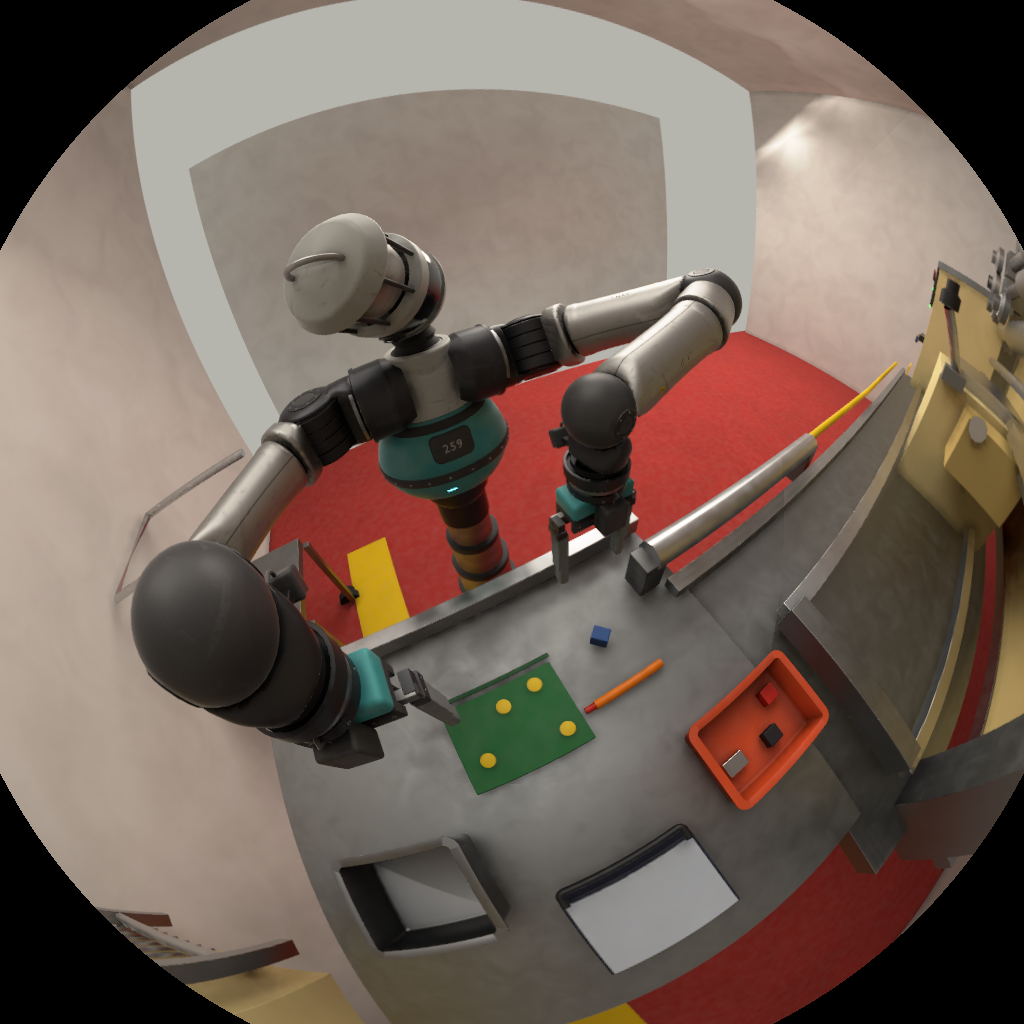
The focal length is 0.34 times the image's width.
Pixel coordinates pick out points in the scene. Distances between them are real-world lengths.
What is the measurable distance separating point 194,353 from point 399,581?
218.8 centimetres

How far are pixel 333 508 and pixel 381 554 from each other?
26.51 inches

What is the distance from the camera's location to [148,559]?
32.51 inches

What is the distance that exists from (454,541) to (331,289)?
1.873 ft

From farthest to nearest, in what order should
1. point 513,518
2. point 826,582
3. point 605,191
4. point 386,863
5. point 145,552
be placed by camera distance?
point 605,191
point 513,518
point 145,552
point 826,582
point 386,863

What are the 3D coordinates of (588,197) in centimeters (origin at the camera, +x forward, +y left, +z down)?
(341.6, -109.2, -448.7)

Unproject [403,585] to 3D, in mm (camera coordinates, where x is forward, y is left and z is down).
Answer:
(1704, 561, 380)

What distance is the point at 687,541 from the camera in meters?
0.55

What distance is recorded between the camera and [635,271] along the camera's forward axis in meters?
4.53

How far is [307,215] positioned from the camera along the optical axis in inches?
91.69

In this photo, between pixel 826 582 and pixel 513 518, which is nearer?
pixel 826 582

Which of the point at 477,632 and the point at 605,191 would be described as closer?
the point at 477,632

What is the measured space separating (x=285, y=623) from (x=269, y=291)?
449.2 cm

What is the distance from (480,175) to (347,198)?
5.304 feet

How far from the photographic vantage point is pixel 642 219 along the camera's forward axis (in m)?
3.89

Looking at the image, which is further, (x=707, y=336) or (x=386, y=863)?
(x=386, y=863)

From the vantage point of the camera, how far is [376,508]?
2141mm

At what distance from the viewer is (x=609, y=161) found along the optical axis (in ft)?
10.00

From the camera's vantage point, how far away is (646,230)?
404.7 cm

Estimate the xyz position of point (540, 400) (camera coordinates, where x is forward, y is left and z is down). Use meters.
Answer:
(2.801, -0.239, -0.936)

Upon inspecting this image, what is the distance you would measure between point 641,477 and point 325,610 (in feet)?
6.53

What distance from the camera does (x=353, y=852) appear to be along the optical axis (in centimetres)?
31.7

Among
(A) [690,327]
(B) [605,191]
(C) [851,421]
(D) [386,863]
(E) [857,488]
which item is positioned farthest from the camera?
(B) [605,191]
